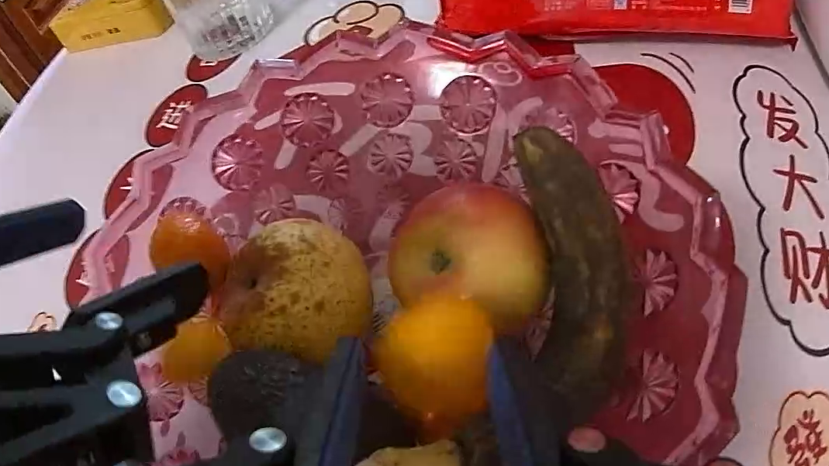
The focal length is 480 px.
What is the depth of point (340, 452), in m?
0.083
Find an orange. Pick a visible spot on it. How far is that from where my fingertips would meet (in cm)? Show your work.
Where the fingertips would meet: pixel (428, 357), depth ≈ 12.9 cm
Orange: pixel (429, 352), depth ≈ 15.0 cm
Forward = object depth - fingertip depth = 15.0 - 12.9 = 2.1 cm
Right of the fingertips ≈ 0.0 cm
Down from the fingertips ≈ 0.4 cm
Straight-line distance = √(forward² + right² + down²) = √(2.1² + 0.0² + 0.4²) = 2.1 cm
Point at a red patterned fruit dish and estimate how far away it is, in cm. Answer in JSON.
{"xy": [347, 132], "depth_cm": 24.6}
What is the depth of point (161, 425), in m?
0.167
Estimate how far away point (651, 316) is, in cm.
17.0
